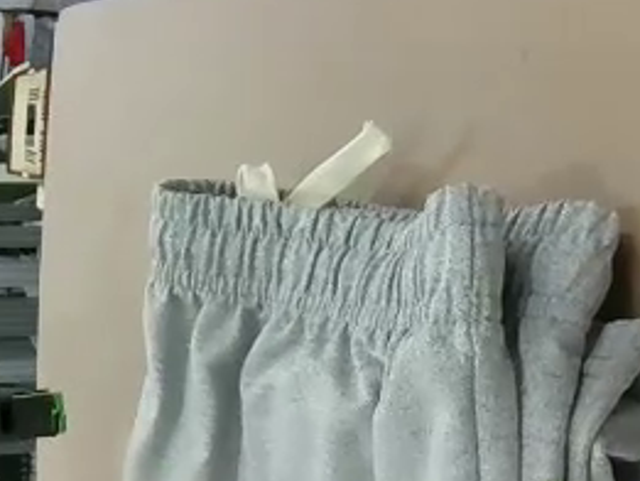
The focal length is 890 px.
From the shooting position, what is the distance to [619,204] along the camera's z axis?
0.25 m

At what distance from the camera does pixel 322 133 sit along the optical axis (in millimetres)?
386

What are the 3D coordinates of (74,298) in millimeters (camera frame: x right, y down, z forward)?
(-202, 47, 709)

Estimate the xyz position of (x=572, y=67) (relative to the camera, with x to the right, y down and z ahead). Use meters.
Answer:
(0.078, -0.053, 0.261)

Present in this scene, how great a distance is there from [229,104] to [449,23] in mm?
181

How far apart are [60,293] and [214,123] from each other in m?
0.33

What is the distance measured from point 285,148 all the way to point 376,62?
0.08 meters

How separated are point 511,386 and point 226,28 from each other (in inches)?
12.28

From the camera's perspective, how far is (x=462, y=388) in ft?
0.72

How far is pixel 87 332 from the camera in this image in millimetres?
674

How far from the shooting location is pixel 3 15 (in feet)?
13.81

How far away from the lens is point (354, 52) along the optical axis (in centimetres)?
36.4

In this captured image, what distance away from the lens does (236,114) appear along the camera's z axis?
45.7 centimetres

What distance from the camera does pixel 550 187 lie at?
0.886 ft

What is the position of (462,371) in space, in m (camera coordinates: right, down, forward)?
(0.036, 0.033, 0.219)

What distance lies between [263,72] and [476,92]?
0.16 m

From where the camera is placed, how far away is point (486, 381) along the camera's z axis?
0.21 meters
